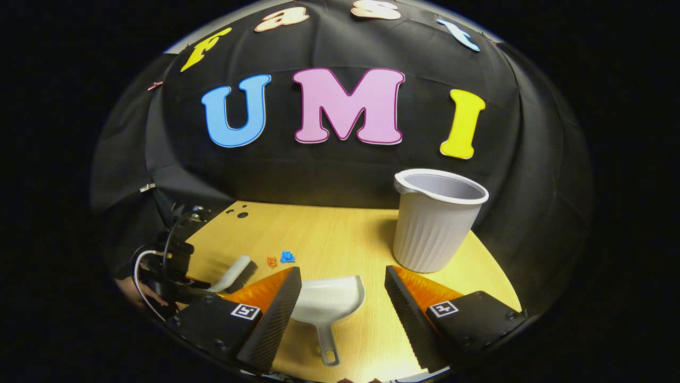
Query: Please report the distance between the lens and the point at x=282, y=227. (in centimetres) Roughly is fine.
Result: 56 centimetres from the camera.
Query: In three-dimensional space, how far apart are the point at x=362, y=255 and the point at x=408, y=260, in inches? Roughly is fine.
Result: Estimated: 5 inches.
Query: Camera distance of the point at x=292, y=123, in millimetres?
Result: It's about 477 millimetres away.
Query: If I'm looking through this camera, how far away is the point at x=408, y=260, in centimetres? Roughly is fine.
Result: About 38 centimetres.
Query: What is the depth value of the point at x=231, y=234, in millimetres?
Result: 493 millimetres from the camera.
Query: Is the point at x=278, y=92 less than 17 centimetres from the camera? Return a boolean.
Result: false
